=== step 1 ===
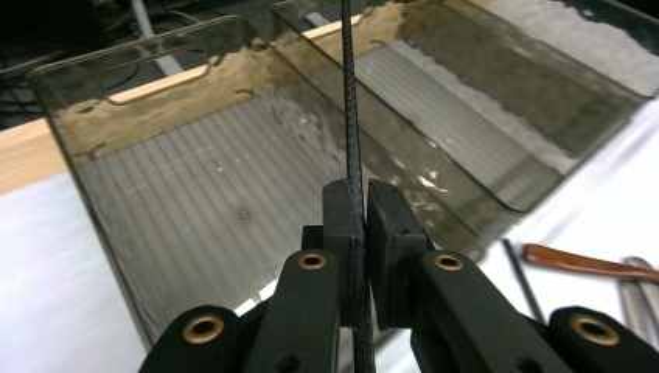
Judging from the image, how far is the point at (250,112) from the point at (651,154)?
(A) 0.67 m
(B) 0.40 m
(B)
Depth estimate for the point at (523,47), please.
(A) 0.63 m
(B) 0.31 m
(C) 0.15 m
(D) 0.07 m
(B)
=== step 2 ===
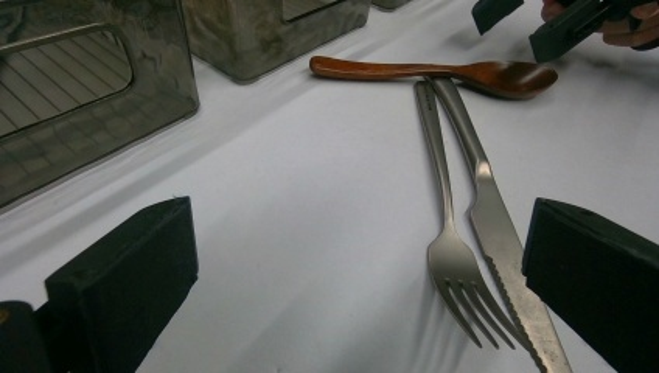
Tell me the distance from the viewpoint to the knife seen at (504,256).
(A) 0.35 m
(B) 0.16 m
(B)
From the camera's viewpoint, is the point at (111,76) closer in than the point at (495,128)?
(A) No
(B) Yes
(B)
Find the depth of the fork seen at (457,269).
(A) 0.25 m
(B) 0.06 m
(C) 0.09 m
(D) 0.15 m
(D)
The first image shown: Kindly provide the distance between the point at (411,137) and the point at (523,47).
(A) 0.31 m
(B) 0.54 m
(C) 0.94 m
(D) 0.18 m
(D)
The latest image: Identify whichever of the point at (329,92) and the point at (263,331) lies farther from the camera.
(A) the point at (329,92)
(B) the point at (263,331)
(A)
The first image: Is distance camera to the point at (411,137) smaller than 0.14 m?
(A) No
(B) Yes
(A)
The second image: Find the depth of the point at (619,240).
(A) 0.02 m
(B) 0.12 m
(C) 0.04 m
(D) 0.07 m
(D)
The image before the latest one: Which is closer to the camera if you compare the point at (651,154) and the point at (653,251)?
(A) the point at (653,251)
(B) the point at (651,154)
(A)
